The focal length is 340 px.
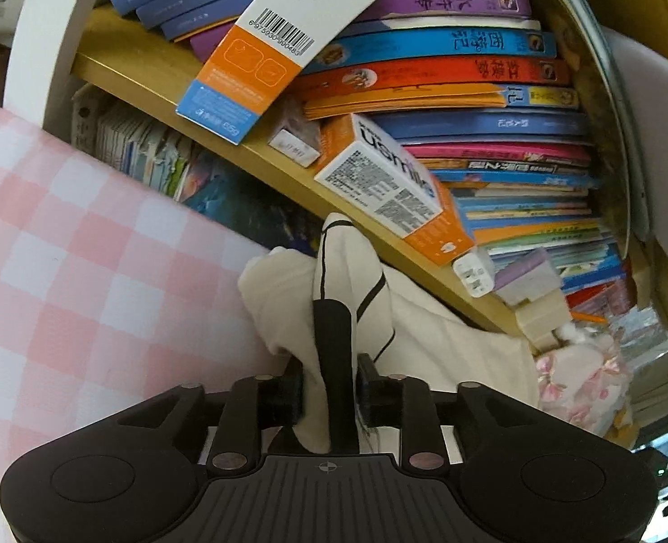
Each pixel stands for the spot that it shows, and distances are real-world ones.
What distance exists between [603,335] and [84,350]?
0.601 m

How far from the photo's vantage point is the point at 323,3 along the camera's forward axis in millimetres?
114

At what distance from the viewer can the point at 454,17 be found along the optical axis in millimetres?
169

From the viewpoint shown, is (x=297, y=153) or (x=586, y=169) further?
(x=586, y=169)

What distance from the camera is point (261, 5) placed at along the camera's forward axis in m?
0.113

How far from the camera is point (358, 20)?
0.574 ft

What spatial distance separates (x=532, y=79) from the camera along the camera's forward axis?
197 mm

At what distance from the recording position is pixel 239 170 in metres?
0.266

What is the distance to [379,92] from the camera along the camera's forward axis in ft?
0.696

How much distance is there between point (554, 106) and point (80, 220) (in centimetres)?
33.5

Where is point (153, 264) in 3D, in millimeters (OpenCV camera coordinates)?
(-88, -4, 148)

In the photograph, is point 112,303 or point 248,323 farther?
point 248,323

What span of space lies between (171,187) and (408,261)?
7.32 inches

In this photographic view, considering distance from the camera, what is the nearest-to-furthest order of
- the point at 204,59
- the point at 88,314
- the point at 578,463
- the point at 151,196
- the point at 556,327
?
the point at 578,463, the point at 88,314, the point at 151,196, the point at 204,59, the point at 556,327

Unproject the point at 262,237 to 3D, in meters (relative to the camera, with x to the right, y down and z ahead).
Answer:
(-0.058, -0.028, 0.272)

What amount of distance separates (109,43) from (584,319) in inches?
24.72

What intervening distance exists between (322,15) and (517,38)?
0.517ft

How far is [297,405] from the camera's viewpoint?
0.101 meters

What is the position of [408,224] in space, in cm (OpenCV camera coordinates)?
(5.5, -3.4, 24.4)

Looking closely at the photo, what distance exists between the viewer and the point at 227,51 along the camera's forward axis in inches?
5.05

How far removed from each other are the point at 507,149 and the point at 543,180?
0.056m

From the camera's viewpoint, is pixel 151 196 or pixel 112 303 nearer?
pixel 112 303

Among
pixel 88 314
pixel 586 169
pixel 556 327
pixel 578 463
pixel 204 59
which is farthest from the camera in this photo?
pixel 556 327
